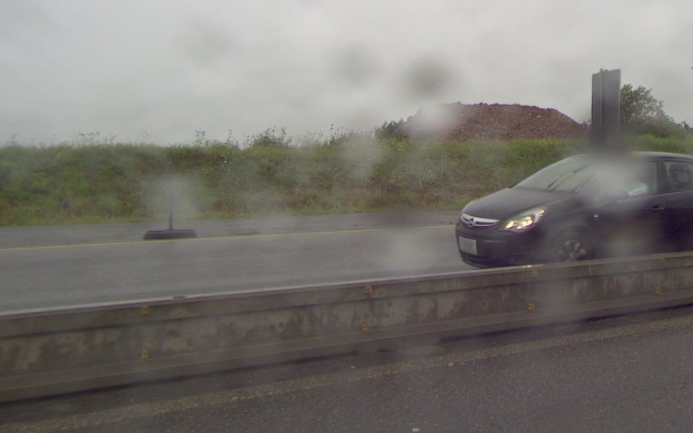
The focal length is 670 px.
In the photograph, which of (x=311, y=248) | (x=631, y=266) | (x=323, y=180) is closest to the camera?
(x=631, y=266)

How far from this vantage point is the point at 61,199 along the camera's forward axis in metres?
18.4

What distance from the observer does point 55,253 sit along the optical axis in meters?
9.70

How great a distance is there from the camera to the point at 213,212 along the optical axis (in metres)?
15.5

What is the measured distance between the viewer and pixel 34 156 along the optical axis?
1958 cm

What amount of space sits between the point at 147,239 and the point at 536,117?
30.7 m

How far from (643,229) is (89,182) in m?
15.4

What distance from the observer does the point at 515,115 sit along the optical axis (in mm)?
37582

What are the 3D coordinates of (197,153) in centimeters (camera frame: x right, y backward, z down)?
(-441, -2131, -188)

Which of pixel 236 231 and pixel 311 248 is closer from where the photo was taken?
pixel 311 248

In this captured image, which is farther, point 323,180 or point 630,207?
point 323,180

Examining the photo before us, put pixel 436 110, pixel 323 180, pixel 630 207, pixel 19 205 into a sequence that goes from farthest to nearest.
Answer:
pixel 436 110
pixel 323 180
pixel 19 205
pixel 630 207

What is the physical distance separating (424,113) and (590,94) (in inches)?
762

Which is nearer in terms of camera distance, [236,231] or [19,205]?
[236,231]

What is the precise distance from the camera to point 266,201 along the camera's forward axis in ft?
64.2

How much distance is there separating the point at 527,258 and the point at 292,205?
35.0 feet

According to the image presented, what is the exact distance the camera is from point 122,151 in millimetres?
20572

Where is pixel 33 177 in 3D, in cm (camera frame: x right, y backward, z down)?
(-789, -1876, -104)

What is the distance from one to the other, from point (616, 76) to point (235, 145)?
12318 mm

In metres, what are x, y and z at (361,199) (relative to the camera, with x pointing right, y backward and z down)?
(0.50, -20.44, -0.52)

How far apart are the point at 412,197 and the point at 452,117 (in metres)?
16.7

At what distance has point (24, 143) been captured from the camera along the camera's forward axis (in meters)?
22.2

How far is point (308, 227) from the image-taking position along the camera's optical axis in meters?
12.2
